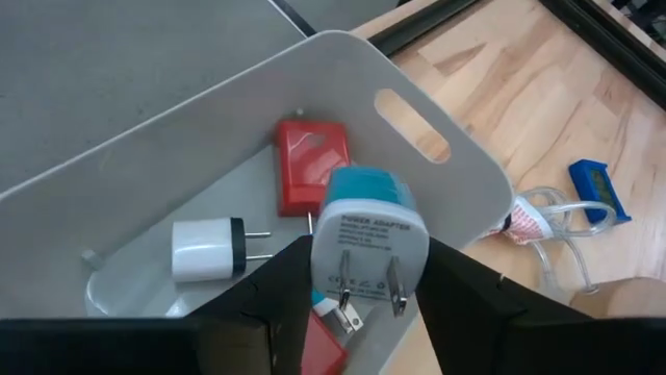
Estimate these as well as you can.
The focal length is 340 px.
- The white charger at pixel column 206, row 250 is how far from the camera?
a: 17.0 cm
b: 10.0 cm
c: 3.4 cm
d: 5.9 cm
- a
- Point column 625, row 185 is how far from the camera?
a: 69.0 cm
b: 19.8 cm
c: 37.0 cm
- c
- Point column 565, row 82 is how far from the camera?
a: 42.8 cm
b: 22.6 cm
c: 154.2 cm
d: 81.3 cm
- a
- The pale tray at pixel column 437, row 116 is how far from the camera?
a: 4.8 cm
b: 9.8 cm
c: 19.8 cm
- c
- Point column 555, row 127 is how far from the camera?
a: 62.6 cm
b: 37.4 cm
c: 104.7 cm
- b
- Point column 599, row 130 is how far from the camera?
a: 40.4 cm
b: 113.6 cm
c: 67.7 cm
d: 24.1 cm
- a
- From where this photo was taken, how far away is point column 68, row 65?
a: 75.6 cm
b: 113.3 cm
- b
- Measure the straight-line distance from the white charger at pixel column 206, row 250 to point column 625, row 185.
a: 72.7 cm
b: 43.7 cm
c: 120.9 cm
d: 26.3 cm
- b
